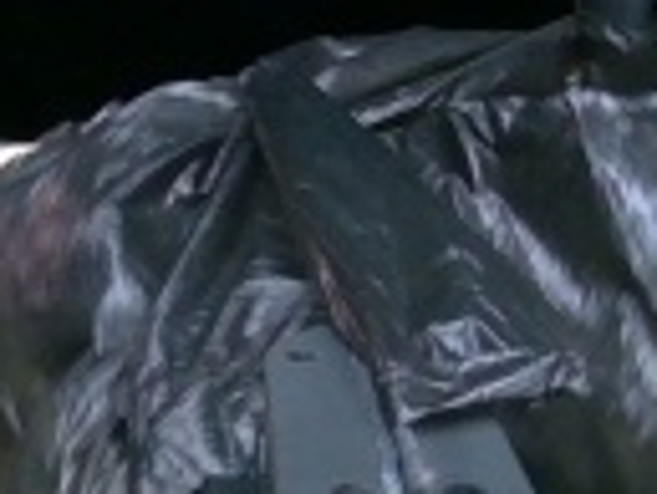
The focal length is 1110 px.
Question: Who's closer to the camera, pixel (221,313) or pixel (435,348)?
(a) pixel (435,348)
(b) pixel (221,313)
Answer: (a) pixel (435,348)

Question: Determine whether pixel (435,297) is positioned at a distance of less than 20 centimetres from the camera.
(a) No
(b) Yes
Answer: (b) Yes

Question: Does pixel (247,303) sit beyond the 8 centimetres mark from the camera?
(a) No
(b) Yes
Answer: (b) Yes

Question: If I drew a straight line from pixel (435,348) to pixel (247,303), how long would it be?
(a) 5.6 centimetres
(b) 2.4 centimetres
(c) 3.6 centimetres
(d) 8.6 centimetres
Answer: (c) 3.6 centimetres

